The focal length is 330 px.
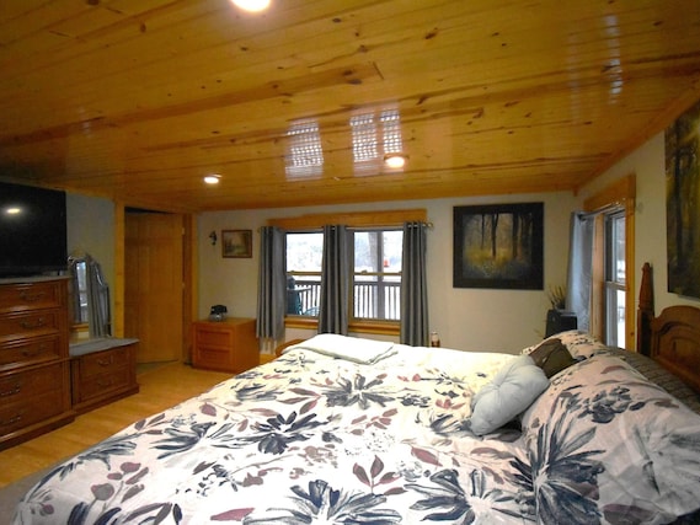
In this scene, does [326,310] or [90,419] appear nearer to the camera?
[90,419]

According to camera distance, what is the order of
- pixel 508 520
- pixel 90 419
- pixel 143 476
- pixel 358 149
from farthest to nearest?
pixel 90 419 → pixel 358 149 → pixel 143 476 → pixel 508 520

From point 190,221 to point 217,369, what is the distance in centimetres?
206

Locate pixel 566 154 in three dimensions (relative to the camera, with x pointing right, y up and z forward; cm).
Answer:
(151, 76, 223)

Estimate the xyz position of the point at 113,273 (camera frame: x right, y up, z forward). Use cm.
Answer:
(-262, -12, 379)

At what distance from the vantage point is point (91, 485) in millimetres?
1085

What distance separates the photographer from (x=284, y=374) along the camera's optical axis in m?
2.13

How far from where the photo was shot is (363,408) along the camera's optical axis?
163 cm

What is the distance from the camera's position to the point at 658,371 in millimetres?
1357

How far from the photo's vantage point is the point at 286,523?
901 mm

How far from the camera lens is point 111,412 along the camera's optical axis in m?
3.15

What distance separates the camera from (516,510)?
36.1 inches

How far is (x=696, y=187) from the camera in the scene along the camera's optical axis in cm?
128

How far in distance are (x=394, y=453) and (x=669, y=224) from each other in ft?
5.41

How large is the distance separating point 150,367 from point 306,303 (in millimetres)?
2208

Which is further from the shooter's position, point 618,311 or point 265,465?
point 618,311

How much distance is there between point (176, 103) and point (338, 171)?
1.38 meters

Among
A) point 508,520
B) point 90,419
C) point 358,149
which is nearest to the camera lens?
point 508,520

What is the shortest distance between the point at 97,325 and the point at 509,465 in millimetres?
4098

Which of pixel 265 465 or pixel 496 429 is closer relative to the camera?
pixel 265 465

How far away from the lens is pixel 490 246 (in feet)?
11.4

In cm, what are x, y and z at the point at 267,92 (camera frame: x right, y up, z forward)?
(-35, 74, 144)

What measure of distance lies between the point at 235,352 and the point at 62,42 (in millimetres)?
3623
